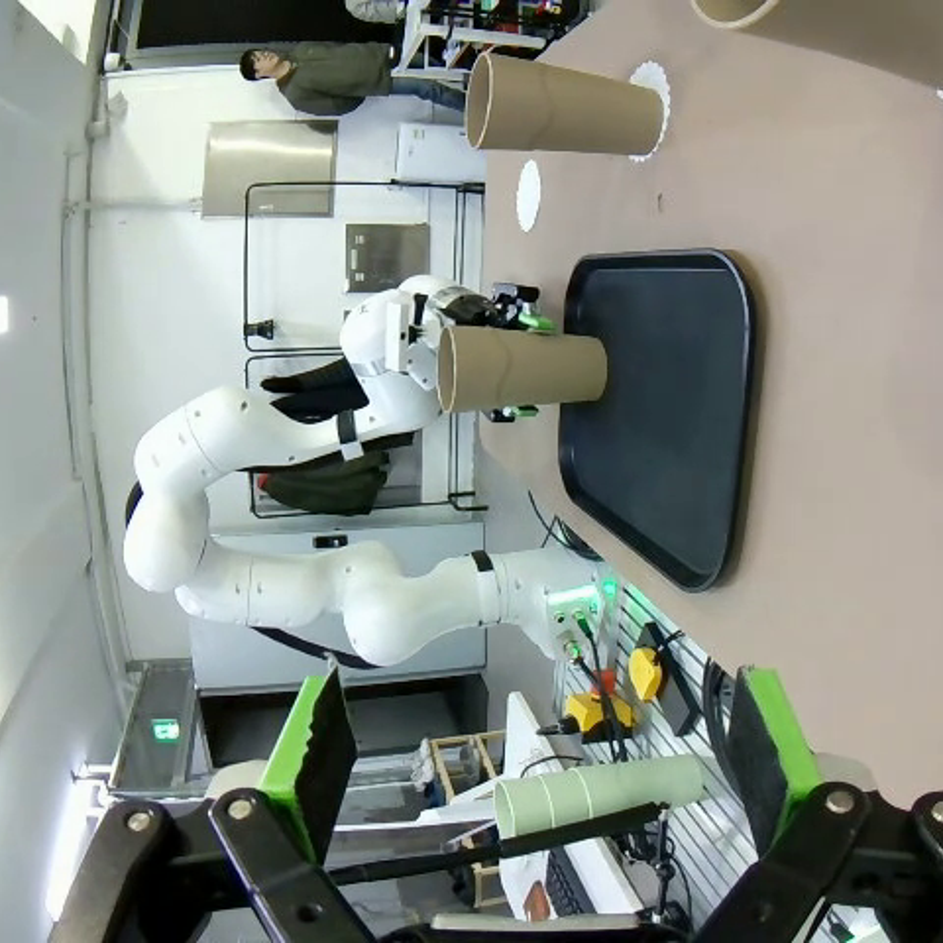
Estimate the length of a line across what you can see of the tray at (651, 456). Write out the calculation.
Real span ≈ 26.3 cm
Edge pixels: (648, 560), (664, 252)
Span in the image = √((664 − 648)² + (560 − 252)²) = 308 px
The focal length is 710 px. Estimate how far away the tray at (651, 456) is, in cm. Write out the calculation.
Distance from the camera = focal length × real span ÷ span in the image = 710 × 26.3 ÷ 308 = 60.6 cm
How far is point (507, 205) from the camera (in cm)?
98.4
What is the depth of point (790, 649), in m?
0.445
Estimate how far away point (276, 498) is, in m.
4.104
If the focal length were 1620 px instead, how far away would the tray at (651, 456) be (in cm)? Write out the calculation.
Distance from the camera = focal length × real span ÷ span in the image = 1620 × 26.3 ÷ 308 = 138.3 cm
